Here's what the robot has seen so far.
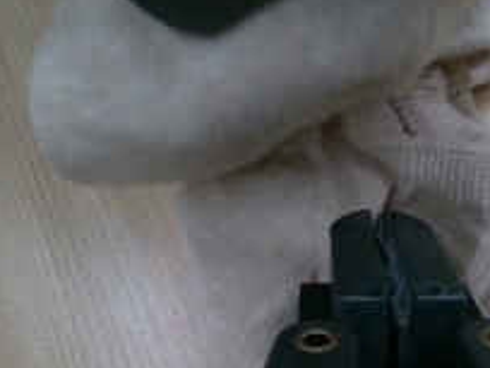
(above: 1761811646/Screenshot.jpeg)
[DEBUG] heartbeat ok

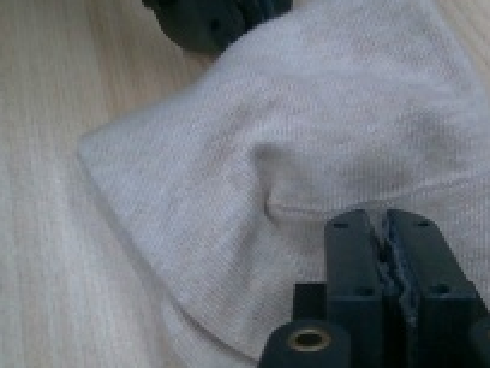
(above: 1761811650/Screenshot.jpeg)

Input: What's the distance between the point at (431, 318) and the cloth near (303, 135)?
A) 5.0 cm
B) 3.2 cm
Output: A) 5.0 cm
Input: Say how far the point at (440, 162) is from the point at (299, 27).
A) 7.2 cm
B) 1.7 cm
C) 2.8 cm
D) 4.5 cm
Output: D) 4.5 cm
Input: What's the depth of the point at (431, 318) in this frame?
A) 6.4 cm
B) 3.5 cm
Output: A) 6.4 cm
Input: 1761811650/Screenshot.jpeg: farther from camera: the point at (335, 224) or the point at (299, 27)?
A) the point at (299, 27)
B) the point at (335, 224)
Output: A) the point at (299, 27)
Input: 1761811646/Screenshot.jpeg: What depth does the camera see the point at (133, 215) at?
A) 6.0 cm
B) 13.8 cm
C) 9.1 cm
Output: B) 13.8 cm
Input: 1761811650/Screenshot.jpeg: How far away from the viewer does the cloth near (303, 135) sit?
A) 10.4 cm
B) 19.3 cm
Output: A) 10.4 cm
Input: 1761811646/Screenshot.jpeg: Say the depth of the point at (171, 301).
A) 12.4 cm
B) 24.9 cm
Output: A) 12.4 cm
